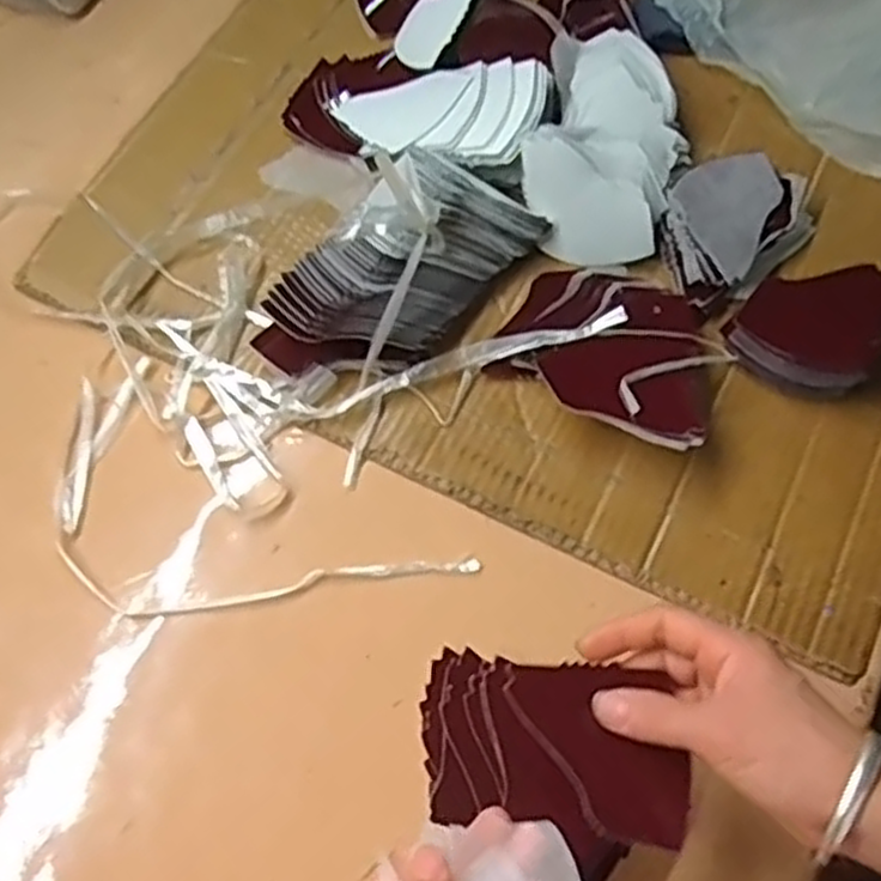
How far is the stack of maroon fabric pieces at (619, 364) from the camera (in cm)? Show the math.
Edge pixels: (496, 332), (710, 422)
Real size: about 14.8 cm
Apparent size = sqrt((710 - 496)^2 + (422 - 332)^2) = 232 px
Focal length: about 890 px
Depth = focal length * real size / apparent size = 890 * 14.8 / 232 = 56.8 cm
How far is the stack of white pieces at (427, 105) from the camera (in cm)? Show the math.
Edge pixels: (330, 113), (553, 82)
Real size: about 16.2 cm
Apparent size = sqrt((553 - 330)^2 + (113 - 82)^2) = 225 px
Depth = focal length * real size / apparent size = 890 * 16.2 / 225 = 64.1 cm
